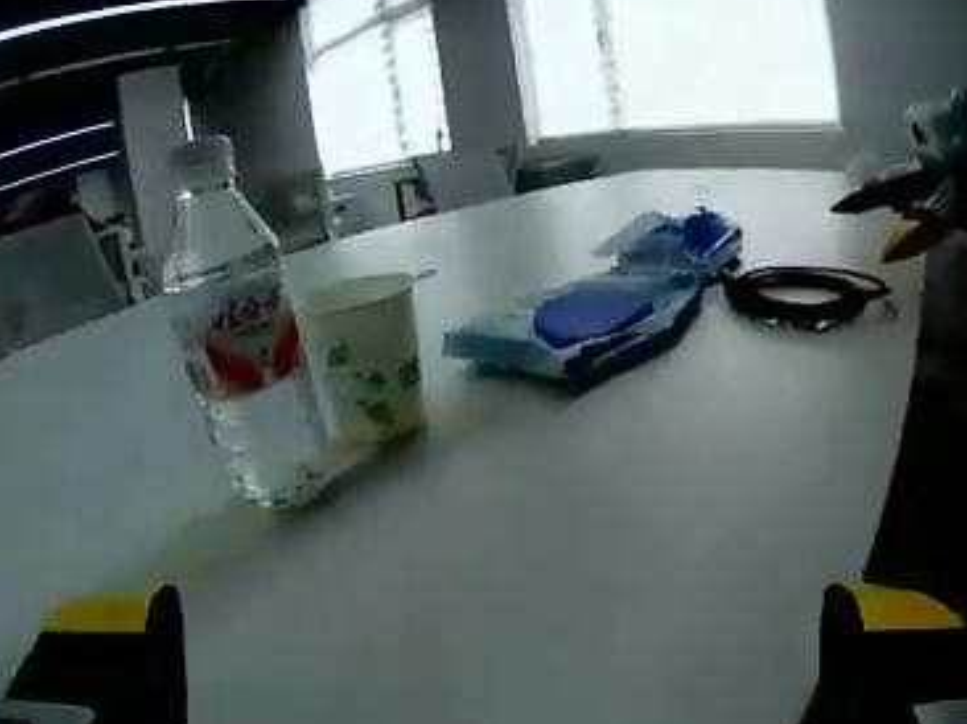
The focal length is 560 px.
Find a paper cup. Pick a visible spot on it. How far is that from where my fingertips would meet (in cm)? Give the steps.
Where the fingertips would meet: pixel (506, 550), depth ≈ 12.4 cm
Paper cup: pixel (358, 321), depth ≈ 27.4 cm
Forward = object depth − fingertip depth = 27.4 − 12.4 = 15.0 cm
Right of the fingertips ≈ -7.7 cm
Down from the fingertips ≈ -5.7 cm
Distance = √(forward² + right² + down²) = √(15.0² + (-7.7)² + (-5.7)²) = 17.8 cm
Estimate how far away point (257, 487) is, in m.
0.245
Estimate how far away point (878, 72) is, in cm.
177.1
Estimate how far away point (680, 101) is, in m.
2.507
